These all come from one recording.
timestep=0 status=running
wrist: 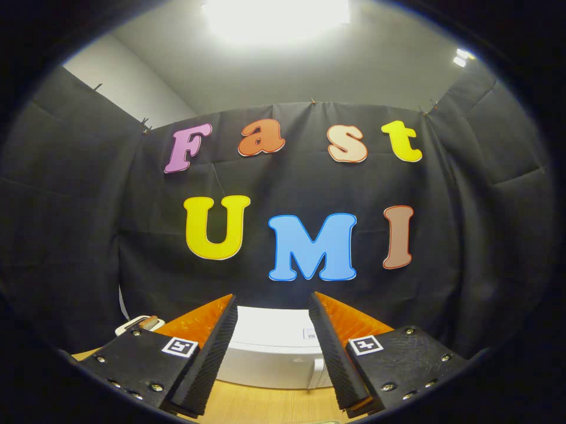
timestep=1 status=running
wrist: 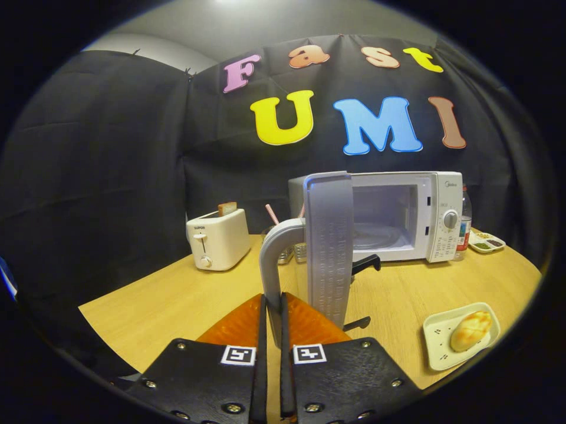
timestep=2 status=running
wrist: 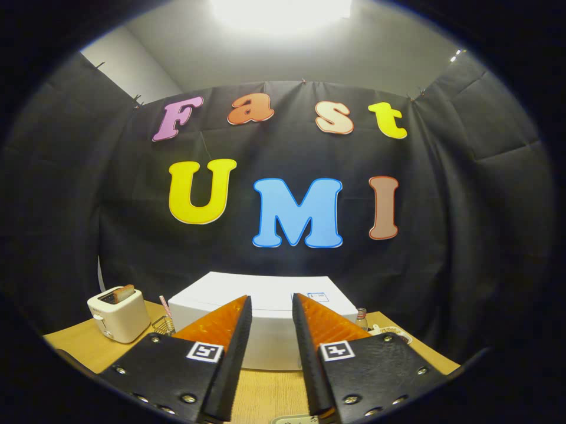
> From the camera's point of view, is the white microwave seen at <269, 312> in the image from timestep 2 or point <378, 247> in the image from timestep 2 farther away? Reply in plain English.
Point <378, 247> in the image from timestep 2 is the farther one.
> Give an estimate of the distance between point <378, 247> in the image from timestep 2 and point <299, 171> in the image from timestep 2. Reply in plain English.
About 46.4 centimeters, straight-line.
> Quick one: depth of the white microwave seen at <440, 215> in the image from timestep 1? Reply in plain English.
That's 31.0 centimeters.
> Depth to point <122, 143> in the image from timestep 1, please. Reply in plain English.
57.9 centimeters.
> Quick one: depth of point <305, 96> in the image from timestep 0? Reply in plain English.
Maybe 185.6 centimeters.
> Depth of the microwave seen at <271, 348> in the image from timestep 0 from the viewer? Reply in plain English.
Roughly 34.2 centimeters from the viewpoint.
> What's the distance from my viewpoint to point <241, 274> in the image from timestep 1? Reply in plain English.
45.6 centimeters or so.
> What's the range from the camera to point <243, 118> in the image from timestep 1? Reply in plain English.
Estimated at 82.0 centimeters.
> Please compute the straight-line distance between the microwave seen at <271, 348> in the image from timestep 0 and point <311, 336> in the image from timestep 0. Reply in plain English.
Best guess: 11.5 centimeters.
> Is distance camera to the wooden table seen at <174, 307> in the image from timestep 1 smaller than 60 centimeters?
Yes
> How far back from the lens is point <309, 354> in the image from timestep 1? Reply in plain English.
Maybe 5.9 centimeters.
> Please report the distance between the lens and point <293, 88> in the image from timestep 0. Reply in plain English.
Maybe 175.2 centimeters.
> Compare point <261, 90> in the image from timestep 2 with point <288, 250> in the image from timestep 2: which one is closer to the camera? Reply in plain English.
Point <288, 250> in the image from timestep 2 is the nearer one.
